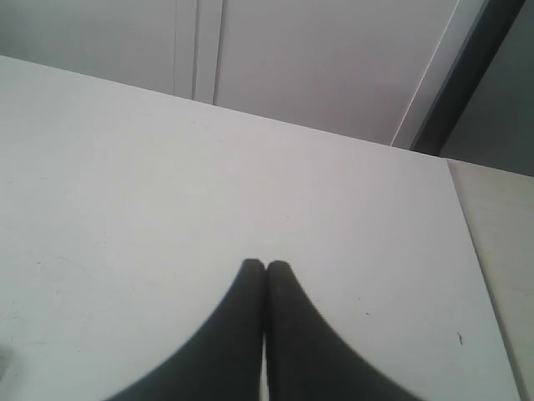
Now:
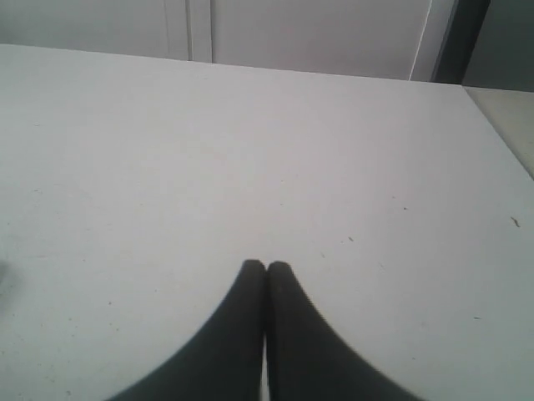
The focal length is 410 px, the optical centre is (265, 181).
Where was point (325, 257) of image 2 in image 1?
hidden
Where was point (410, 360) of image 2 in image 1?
out of view
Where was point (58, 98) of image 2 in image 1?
[68, 144]
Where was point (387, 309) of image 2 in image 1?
out of view
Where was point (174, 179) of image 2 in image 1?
[171, 260]
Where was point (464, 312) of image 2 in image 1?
out of view
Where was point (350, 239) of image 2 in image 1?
hidden
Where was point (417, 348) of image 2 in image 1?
out of view
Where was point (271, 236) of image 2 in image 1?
hidden
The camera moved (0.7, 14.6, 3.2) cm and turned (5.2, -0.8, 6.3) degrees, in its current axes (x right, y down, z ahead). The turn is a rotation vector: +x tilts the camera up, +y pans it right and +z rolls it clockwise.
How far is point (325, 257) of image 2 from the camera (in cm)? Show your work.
Match in image 1: hidden, so can't triangulate
Estimated depth ≈ 34.9 cm
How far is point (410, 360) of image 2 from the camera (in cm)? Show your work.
Match in image 1: out of view, so can't triangulate
Estimated depth ≈ 27.7 cm
